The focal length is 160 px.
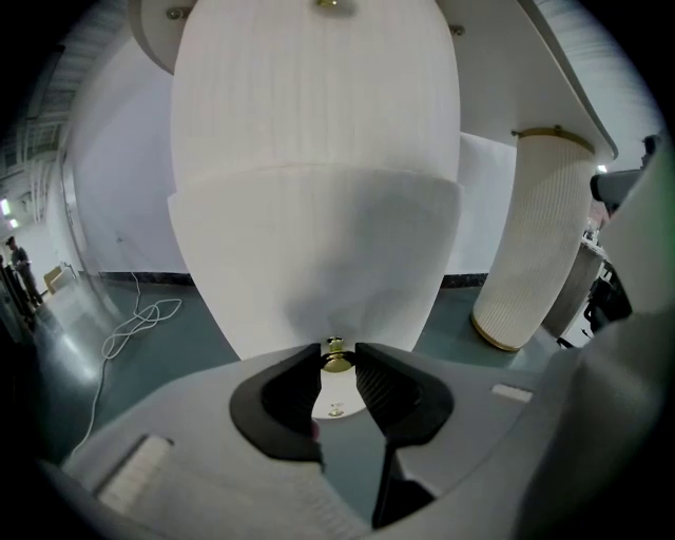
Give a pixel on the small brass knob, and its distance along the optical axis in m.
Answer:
[335, 363], 0.094 m

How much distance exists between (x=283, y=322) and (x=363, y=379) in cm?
6.6

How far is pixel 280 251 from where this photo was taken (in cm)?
8.6

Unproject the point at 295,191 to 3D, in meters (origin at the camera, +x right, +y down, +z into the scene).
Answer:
(-0.020, -0.038, 0.072)

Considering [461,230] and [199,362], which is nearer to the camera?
[199,362]

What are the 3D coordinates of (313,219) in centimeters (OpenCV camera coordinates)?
(-1.2, -2.6, 8.0)

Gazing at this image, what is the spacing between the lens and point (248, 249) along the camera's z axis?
0.085 m

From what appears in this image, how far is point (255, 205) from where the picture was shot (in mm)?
74

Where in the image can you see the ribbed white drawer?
(316, 253)

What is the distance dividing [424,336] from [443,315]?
162mm

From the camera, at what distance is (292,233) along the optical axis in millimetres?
82

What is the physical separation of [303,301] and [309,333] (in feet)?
0.091

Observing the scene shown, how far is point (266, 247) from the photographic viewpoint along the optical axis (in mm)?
84

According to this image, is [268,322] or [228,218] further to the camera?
[268,322]

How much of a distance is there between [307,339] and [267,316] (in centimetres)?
3.3

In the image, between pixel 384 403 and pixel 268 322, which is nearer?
pixel 384 403

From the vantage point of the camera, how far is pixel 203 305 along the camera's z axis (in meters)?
0.676

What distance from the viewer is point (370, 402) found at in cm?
7.8

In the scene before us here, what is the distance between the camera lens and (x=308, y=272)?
94 millimetres
